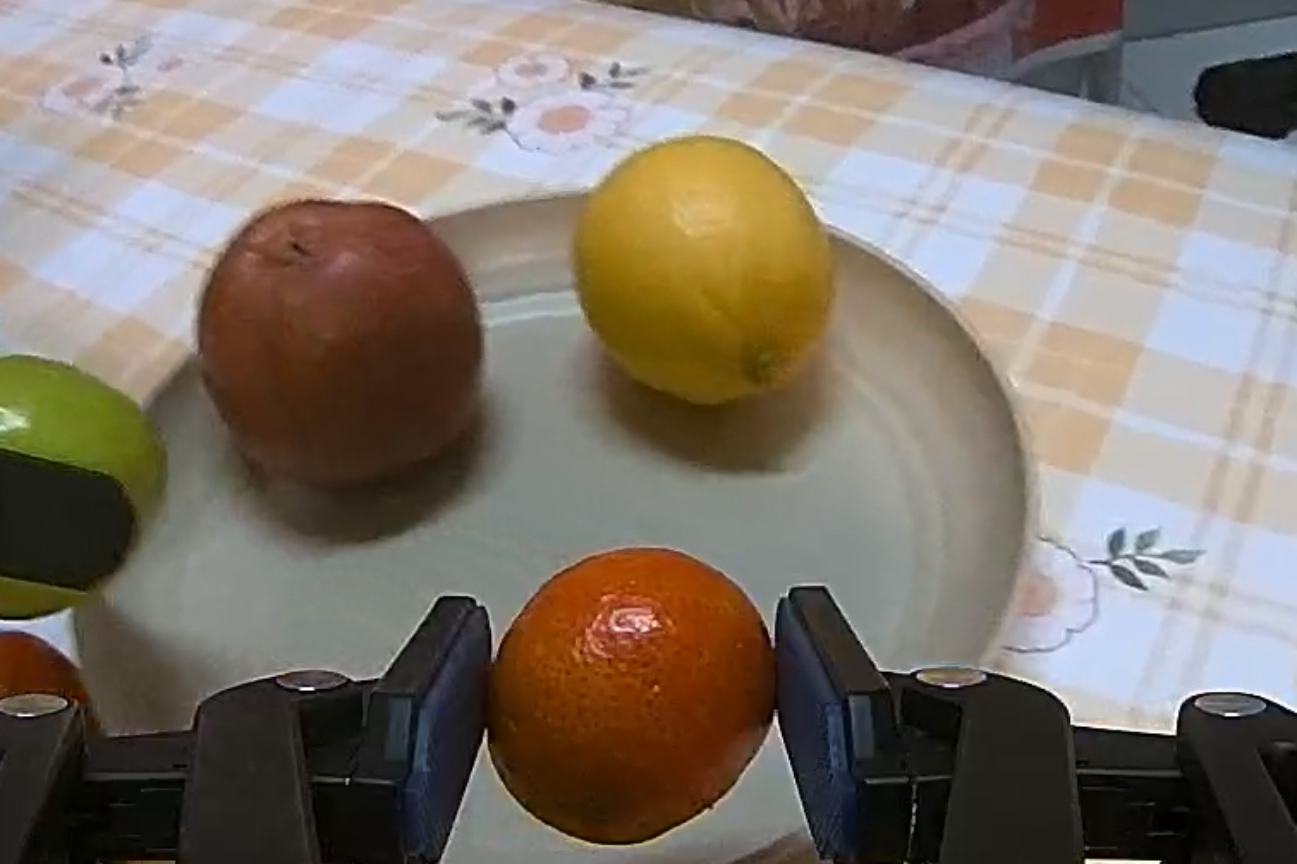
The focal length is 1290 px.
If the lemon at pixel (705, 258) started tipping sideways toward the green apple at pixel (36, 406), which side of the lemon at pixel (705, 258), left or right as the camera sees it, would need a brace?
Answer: left
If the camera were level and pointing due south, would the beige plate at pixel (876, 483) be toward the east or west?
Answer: west
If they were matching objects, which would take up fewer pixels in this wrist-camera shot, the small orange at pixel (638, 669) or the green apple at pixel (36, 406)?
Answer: the green apple
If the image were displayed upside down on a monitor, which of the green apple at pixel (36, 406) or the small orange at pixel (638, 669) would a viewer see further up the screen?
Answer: the small orange
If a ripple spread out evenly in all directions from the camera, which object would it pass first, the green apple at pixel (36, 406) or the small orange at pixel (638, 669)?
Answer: the small orange
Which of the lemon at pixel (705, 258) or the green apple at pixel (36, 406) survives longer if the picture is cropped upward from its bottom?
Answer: the lemon
